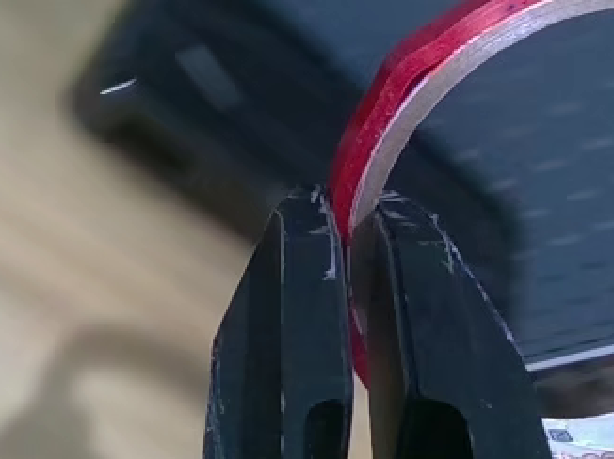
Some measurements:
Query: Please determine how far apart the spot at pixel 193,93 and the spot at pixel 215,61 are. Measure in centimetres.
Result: 1.7 cm
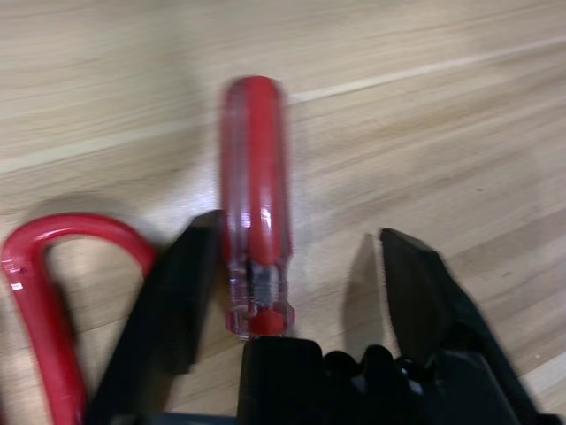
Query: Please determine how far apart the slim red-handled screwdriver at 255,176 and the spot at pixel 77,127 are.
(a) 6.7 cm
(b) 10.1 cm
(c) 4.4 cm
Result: a
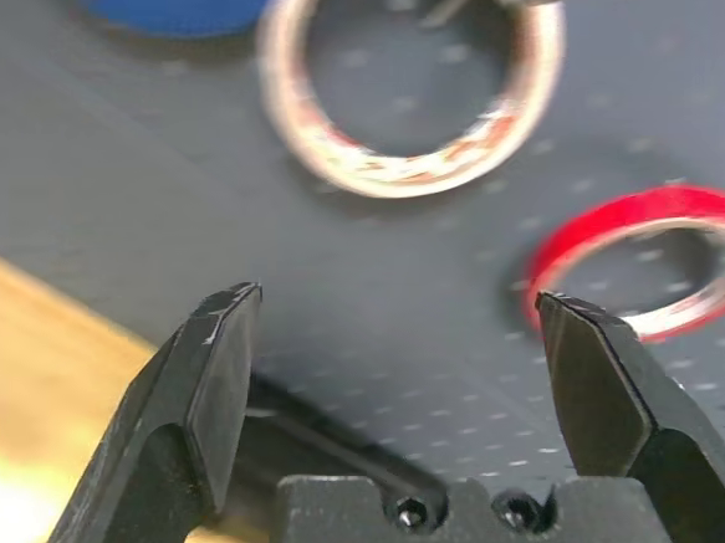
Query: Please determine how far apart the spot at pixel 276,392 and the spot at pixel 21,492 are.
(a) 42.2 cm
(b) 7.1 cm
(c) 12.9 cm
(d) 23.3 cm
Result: c
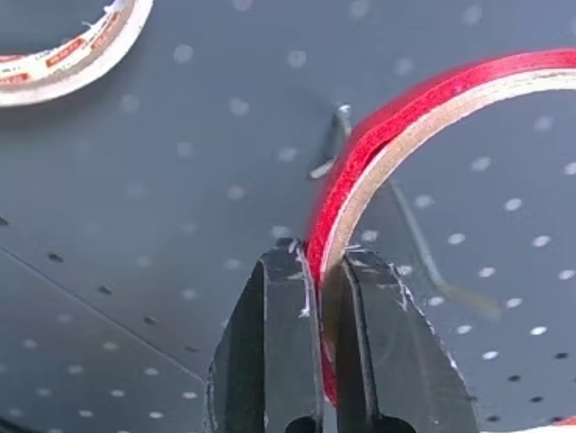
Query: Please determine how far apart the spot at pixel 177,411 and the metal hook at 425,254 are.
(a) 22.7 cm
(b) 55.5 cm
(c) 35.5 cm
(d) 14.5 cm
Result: d
